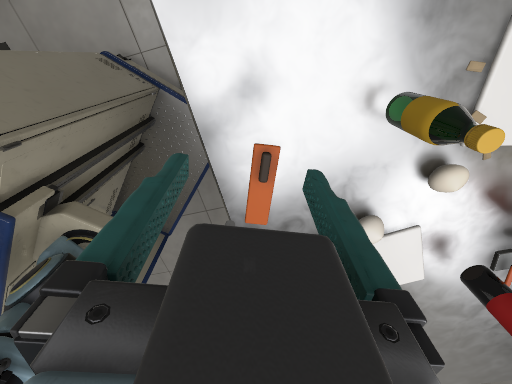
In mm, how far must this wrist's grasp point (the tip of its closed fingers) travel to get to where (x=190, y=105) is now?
294

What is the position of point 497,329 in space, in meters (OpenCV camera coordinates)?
(0.733, 0.418, 0.730)

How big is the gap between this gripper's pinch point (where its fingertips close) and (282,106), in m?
0.28

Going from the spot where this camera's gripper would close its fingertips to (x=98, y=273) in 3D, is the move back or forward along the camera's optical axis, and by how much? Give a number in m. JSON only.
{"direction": "back", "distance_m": 0.098}

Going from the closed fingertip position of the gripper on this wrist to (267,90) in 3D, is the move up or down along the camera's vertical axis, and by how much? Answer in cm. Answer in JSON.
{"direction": "up", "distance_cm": 15.4}

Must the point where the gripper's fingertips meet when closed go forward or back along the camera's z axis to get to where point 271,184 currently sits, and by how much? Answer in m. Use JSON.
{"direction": "forward", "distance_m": 0.306}

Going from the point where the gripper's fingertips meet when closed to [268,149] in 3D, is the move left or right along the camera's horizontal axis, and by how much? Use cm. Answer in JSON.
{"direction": "right", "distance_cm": 2.8}

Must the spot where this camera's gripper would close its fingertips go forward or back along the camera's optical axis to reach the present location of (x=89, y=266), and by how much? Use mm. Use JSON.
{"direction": "back", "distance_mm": 97}

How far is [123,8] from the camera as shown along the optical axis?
3.358 ft

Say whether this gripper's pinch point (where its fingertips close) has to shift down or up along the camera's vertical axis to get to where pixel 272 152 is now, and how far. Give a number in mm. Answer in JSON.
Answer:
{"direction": "up", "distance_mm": 59}

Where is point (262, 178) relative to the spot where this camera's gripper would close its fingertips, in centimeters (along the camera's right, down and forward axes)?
(1.8, -1.2, 28.0)

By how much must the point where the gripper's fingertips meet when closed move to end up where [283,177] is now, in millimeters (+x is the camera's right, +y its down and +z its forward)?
(60, -15, 307)

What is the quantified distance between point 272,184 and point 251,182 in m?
0.04

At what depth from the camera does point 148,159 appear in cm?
119.0

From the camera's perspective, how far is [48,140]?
481mm

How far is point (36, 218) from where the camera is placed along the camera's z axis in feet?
1.57

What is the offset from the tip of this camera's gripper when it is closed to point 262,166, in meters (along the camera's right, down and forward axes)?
(0.017, -0.033, 0.269)

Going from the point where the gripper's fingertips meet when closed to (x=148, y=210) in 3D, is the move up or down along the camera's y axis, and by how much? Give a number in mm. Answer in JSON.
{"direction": "down", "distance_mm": 22}

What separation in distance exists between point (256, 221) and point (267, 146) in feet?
0.55

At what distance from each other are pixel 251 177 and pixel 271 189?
48 millimetres
